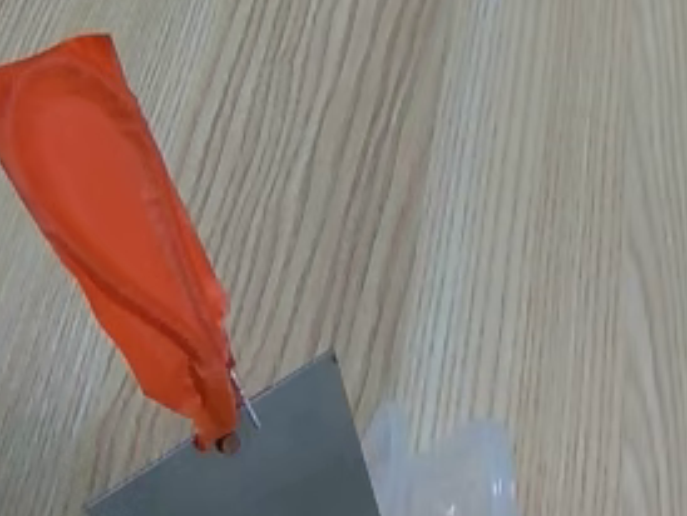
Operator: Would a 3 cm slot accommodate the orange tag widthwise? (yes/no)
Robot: Yes
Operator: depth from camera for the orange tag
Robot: That's 11.7 cm.
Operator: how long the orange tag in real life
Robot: I'd say 5.3 cm.
